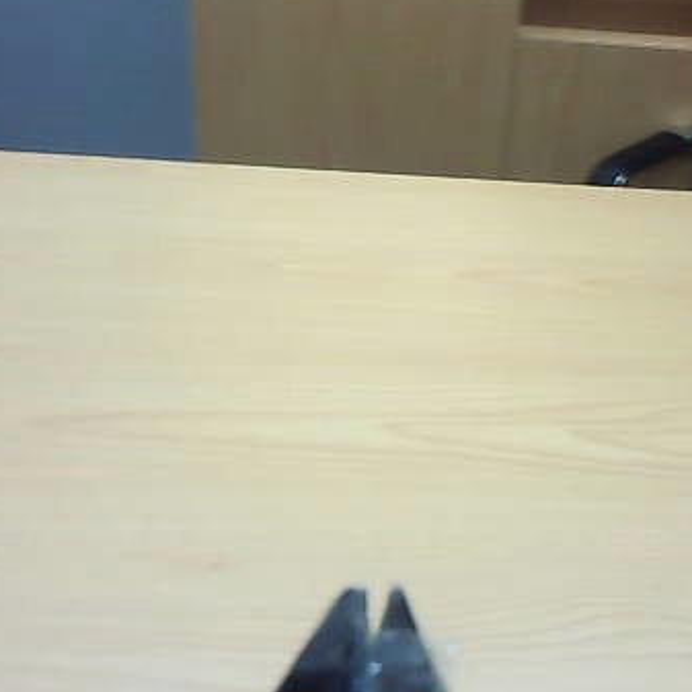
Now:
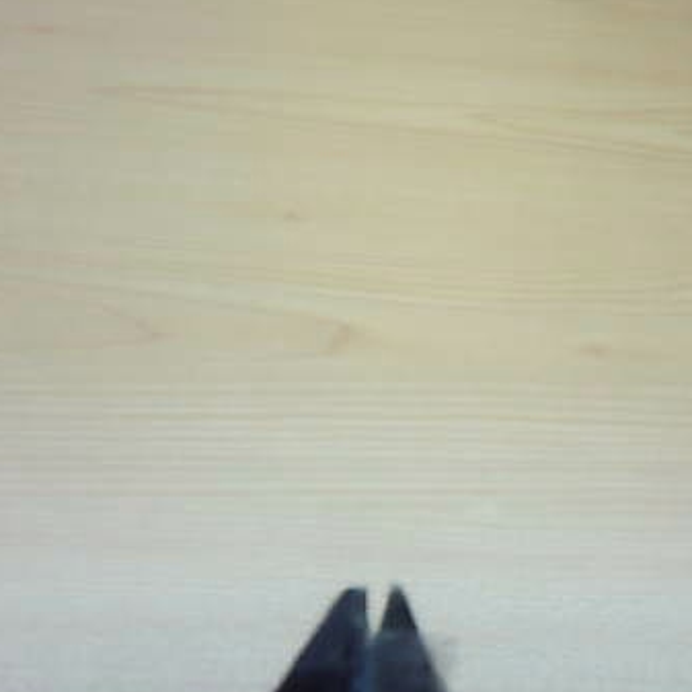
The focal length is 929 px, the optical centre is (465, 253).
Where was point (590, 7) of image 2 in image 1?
[495, 285]
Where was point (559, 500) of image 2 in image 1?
out of view
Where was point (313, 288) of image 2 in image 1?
[239, 653]
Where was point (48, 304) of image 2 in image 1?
out of view
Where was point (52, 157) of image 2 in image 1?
out of view
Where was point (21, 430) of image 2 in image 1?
out of view
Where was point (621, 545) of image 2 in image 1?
out of view
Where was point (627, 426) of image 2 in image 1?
out of view
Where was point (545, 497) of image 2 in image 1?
out of view
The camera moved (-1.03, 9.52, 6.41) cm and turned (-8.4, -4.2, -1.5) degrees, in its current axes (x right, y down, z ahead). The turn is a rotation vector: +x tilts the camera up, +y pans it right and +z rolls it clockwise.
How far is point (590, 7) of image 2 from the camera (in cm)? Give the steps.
Match in image 1: (495, 285)
Lens distortion: small
Corrected for the turn = (495, 285) rotated by (8.4, 4.2, 1.5) degrees = (565, 150)
Shift in y = 150 - 7 = 143 px
Pixels from centre = 150 - 253 = -103 px
Depth = (focal length * move down - pixels from centre * move ahead) / shift = (929 * 9.52 - (-103) * 6.41) / 143 = (8844.08 - (-660.23)) / 143 = 9504.31 / 143 = 66.5 cm
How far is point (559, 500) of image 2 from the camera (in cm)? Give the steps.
Match in image 1: out of view, so can't triangulate
Depth by eye ≈ 28.8 cm
